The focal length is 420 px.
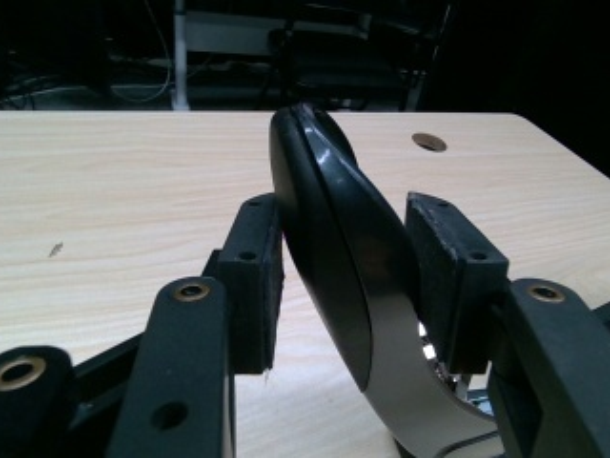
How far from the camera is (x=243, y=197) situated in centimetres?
40.3

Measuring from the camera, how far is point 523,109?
56.64 inches

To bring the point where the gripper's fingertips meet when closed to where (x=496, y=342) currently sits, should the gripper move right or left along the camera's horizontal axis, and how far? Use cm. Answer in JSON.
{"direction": "right", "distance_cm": 2.2}

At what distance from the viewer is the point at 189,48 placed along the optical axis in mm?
1669

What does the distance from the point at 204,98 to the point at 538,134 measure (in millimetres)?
1536

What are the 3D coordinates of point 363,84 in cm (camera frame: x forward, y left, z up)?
(130.1, -18.5, 45.5)

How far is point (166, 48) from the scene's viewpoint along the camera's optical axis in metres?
1.851

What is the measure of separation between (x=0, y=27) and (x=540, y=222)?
6.539ft

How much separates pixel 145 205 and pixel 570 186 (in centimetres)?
52.8

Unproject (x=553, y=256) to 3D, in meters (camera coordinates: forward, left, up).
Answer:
(0.419, -0.258, -0.029)

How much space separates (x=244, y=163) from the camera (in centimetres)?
44.8

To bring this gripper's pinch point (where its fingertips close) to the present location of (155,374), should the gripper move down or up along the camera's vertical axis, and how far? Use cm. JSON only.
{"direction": "down", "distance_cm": 1.7}

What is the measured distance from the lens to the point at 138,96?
5.855ft

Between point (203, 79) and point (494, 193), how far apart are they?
180.1 cm

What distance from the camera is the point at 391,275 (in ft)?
0.285

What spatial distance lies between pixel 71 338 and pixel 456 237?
0.266 metres

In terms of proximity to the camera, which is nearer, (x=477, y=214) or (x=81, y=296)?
(x=81, y=296)

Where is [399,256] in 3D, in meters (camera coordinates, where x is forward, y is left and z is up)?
(0.086, -0.020, -0.006)

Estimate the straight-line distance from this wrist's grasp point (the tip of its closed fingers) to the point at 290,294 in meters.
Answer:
0.220

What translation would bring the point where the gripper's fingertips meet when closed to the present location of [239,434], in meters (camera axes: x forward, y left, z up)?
(0.130, 0.051, -0.118)

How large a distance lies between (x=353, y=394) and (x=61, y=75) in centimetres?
185.5

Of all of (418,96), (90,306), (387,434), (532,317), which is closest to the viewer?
(532,317)

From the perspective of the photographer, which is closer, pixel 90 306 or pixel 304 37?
pixel 90 306

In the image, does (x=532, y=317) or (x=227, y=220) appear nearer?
(x=532, y=317)

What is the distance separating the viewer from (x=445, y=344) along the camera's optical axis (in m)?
0.083

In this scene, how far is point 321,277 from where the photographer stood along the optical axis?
89 mm

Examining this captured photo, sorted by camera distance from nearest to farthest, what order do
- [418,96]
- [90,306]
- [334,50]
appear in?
[90,306], [334,50], [418,96]
